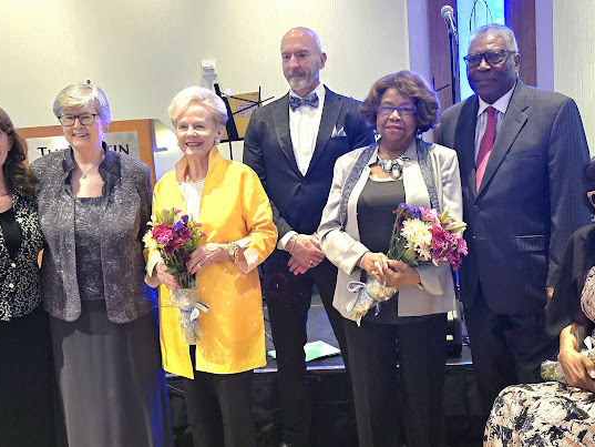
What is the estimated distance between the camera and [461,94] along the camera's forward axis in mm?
5606

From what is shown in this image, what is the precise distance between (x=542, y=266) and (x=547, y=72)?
3.64m

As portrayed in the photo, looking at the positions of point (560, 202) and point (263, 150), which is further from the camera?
point (263, 150)

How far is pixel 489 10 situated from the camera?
5.56 metres

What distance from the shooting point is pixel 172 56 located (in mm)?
6357

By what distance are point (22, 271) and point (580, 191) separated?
231 centimetres

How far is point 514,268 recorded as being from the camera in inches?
100

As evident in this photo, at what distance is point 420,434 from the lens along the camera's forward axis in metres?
2.50

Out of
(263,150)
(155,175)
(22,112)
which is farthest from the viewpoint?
(22,112)

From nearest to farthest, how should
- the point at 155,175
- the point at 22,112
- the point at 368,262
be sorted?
the point at 368,262
the point at 155,175
the point at 22,112

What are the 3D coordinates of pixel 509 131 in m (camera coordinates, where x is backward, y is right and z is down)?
(-2.55, 0.88, -0.38)

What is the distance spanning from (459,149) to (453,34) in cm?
155

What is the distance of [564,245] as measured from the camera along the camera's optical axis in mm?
2434

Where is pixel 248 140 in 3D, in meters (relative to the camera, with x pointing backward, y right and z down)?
(-3.12, -0.24, -0.42)

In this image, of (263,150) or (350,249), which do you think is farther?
(263,150)

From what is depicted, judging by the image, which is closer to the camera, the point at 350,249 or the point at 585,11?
the point at 350,249

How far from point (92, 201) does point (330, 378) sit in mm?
1622

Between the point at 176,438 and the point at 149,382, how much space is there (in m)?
0.95

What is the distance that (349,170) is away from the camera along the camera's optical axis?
264cm

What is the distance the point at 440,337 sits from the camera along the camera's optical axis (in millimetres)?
2499

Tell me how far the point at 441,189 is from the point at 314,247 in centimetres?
63

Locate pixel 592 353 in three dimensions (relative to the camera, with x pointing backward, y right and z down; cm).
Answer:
(-216, 104, 46)

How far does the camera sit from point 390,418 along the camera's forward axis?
257 centimetres
